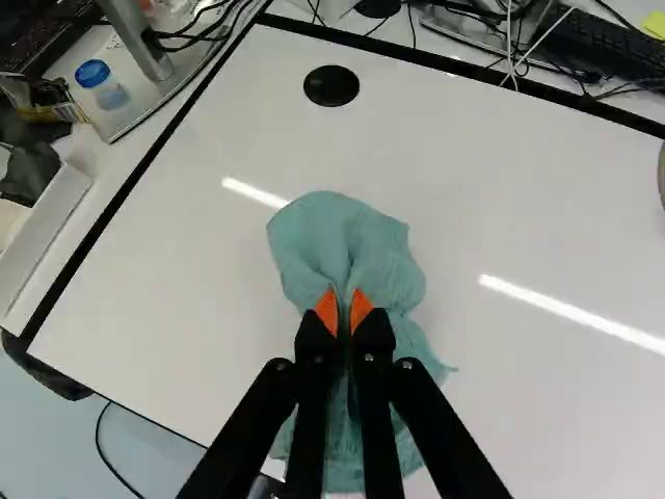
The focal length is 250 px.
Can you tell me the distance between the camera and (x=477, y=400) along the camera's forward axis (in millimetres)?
255

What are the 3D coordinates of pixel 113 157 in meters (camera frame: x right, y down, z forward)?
(-0.386, -0.171, 0.414)

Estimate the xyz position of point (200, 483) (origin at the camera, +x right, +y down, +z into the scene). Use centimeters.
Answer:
(-4.5, 7.2, 7.7)

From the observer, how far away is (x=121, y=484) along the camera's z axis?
0.867 meters

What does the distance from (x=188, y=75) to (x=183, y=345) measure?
0.486 metres

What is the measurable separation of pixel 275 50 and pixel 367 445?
0.550m

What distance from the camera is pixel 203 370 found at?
10.53 inches

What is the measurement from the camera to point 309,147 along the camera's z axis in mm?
359

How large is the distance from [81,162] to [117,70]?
21.6 centimetres

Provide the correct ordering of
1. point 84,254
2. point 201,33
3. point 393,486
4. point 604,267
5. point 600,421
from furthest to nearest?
point 201,33, point 84,254, point 604,267, point 600,421, point 393,486

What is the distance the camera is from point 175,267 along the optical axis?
0.303m

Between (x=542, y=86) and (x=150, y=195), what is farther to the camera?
(x=542, y=86)

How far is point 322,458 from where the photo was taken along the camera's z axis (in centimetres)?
8.6

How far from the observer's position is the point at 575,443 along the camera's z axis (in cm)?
24.0

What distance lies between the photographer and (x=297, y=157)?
1.160 feet

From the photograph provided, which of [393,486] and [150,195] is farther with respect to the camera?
[150,195]

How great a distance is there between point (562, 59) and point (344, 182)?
0.424 m
